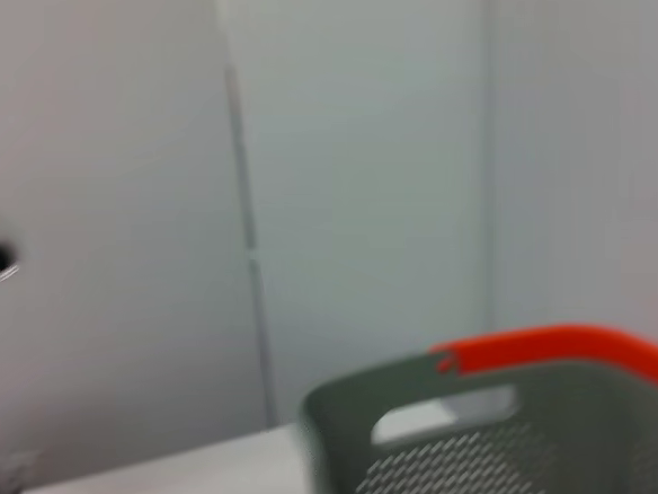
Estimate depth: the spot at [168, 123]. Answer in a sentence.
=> The spot at [168, 123] is at a depth of 72.0 centimeters.
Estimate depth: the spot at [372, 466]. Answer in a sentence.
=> The spot at [372, 466] is at a depth of 47.3 centimeters.
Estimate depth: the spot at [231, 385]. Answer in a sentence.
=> The spot at [231, 385] is at a depth of 82.9 centimeters.
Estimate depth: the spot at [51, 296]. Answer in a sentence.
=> The spot at [51, 296] is at a depth of 73.0 centimeters.
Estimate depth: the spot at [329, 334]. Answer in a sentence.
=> The spot at [329, 334] is at a depth of 84.5 centimeters.
